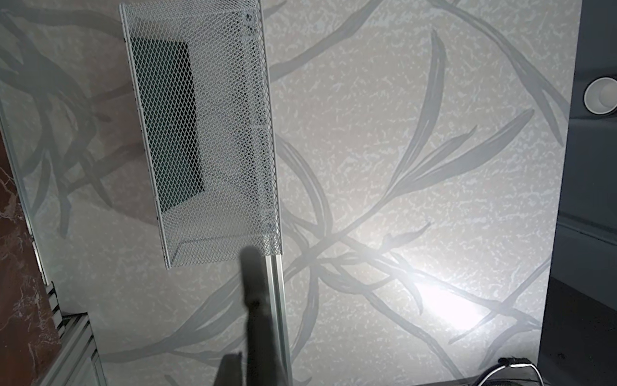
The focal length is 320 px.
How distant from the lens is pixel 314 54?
54.8 centimetres

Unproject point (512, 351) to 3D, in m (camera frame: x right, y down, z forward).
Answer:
(0.433, 0.324, 0.800)

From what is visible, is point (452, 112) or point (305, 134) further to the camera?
point (452, 112)

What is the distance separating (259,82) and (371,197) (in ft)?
0.95

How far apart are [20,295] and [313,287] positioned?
1.584 ft

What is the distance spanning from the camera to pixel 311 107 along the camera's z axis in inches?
22.35

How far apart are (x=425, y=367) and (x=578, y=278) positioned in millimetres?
2146

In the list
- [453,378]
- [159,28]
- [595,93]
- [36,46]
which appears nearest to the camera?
[159,28]

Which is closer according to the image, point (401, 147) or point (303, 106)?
point (303, 106)

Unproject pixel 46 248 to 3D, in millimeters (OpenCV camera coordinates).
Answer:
(-469, 94, 510)

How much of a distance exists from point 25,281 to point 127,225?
0.17m

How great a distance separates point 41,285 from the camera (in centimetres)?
43.4

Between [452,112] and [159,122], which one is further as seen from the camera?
[452,112]

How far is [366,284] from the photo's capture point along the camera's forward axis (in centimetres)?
68.0

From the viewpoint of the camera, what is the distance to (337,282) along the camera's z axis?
0.66 meters

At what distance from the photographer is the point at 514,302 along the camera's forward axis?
2.513 feet

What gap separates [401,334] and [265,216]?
39.6 centimetres

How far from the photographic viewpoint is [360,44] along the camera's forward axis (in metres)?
0.56

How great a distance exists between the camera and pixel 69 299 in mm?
543

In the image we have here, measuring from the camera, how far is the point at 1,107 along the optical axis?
0.43 metres

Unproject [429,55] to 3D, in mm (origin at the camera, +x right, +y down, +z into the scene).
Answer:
(201, -222, 596)

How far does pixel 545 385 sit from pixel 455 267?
31.5 cm

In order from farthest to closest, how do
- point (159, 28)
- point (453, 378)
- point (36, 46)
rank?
point (453, 378) → point (36, 46) → point (159, 28)
